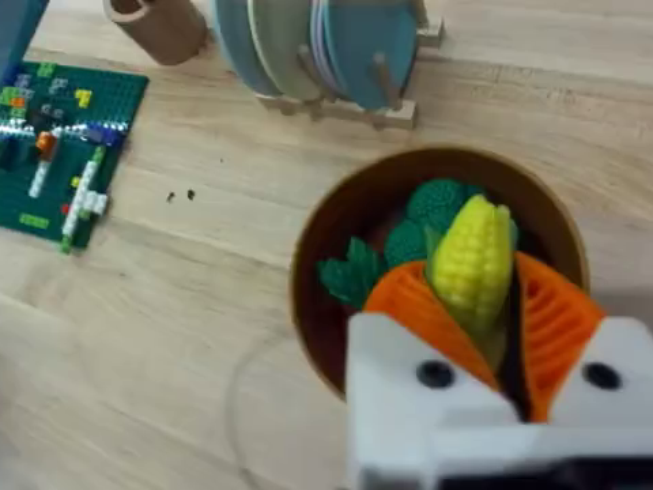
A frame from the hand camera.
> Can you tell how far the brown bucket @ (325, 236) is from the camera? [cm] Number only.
27
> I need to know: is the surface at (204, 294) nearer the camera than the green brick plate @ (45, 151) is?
yes
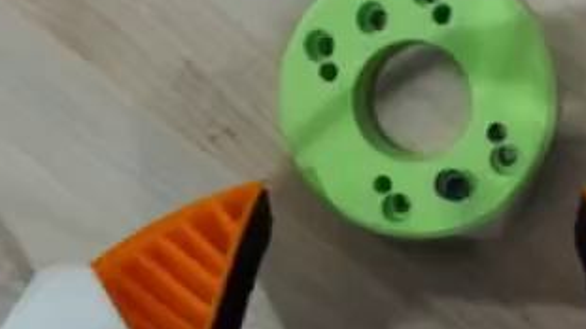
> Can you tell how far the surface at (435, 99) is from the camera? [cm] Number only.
23
